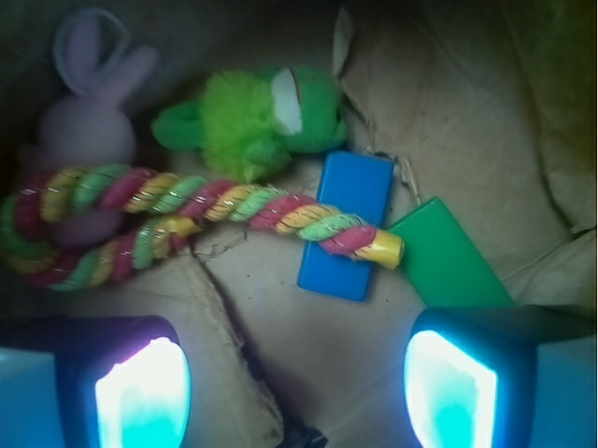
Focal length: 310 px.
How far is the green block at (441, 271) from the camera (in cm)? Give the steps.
True size: about 2.9 cm
Edges: (417, 289), (476, 248)
Apparent size = sqrt((476 - 417)^2 + (289 - 248)^2) = 72 px
Distance from the camera = focal length * true size / apparent size = 310 * 2.9 / 72 = 12.5 cm
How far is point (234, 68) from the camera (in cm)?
15.2
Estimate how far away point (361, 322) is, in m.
0.145
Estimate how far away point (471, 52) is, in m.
0.142
